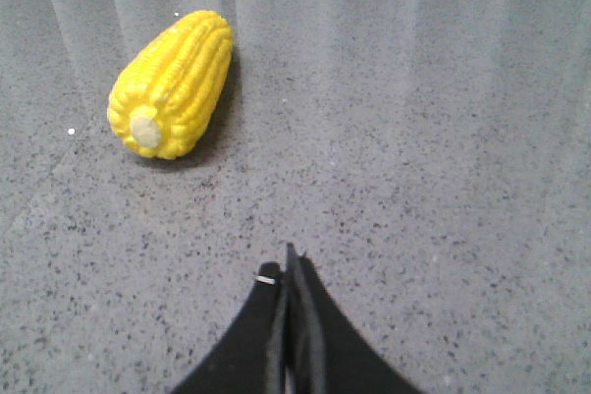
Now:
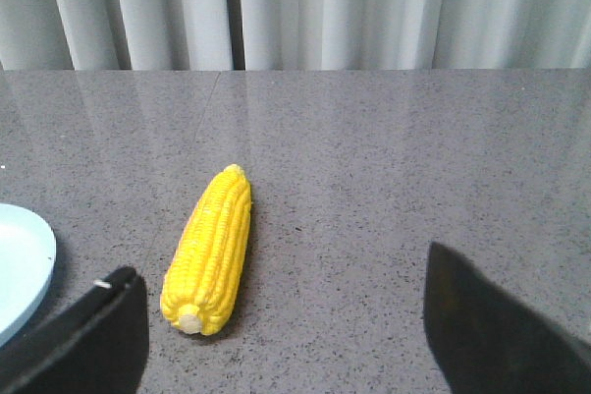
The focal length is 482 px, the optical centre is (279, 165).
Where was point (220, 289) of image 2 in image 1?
[185, 91]
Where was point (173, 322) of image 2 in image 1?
[125, 138]
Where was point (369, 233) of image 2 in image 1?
[377, 80]
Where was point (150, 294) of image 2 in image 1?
[103, 133]
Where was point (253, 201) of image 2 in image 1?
[236, 57]
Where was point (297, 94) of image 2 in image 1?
out of view
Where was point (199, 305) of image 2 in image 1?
[156, 104]
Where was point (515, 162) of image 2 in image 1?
[546, 25]
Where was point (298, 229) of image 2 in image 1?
[290, 79]
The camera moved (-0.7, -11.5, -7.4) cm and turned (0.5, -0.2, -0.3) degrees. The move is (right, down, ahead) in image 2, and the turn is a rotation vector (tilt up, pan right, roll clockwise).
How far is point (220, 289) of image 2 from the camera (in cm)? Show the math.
In image 1: (185, 91)
Lens distortion: small
With the camera's turn undone = (185, 91) rotated by (-0.5, 0.2, 0.3) degrees = (187, 95)
Parallax in y = 95 - 289 = -194 px
Pixels from centre = 95 - 165 = -70 px
Depth = (focal length * move down - pixels from centre * move ahead) / parallax = (482 * (-11.5) - (-70) * (-7.4)) / (-194) = (-5543 - 518) / (-194) = -6061 / (-194) = 31.2 cm
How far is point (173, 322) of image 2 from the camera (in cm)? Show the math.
In image 1: (125, 138)
Lens distortion: small
With the camera's turn undone = (125, 138) rotated by (-0.5, 0.2, 0.3) degrees = (127, 141)
Parallax in y = 141 - 322 = -181 px
Pixels from centre = 141 - 165 = -24 px
Depth = (focal length * move down - pixels from centre * move ahead) / parallax = (482 * (-11.5) - (-24) * (-7.4)) / (-181) = (-5543 - 177.6) / (-181) = -5720.6 / (-181) = 31.6 cm
